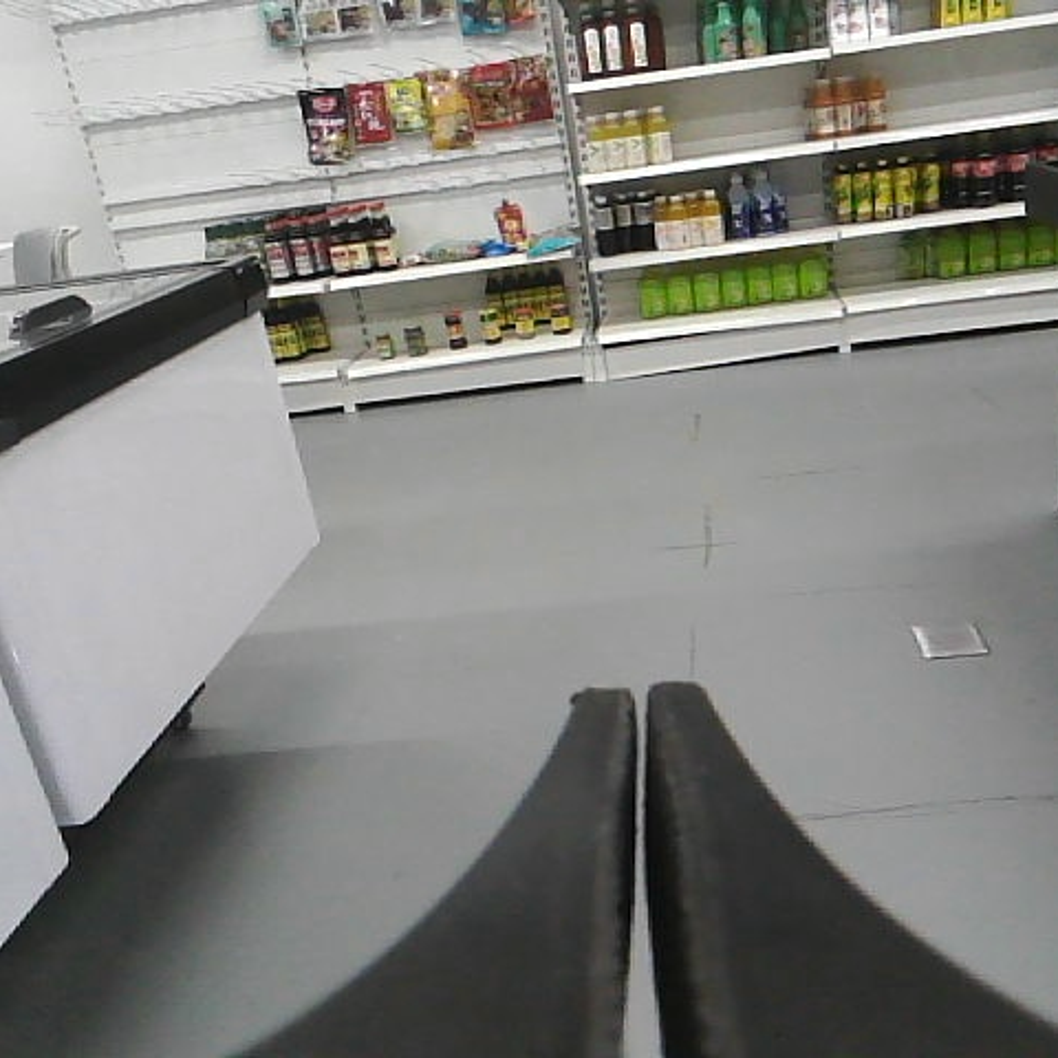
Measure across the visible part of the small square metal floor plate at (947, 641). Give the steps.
Actual span ≈ 11.6 cm
Endpoints: (915, 641), (981, 641)
Span in pixels = 981 - 915 = 66 px
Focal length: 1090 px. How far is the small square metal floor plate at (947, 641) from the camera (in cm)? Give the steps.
Depth = focal length × actual span / span in pixels = 1090 × 11.6 / 66 = 191.6 cm
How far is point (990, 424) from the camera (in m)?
3.023
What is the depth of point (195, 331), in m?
1.581
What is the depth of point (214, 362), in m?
1.642
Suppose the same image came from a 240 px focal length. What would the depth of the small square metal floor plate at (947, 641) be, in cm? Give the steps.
Depth = focal length × actual span / span in pixels = 240 × 11.6 / 66 = 42.2 cm
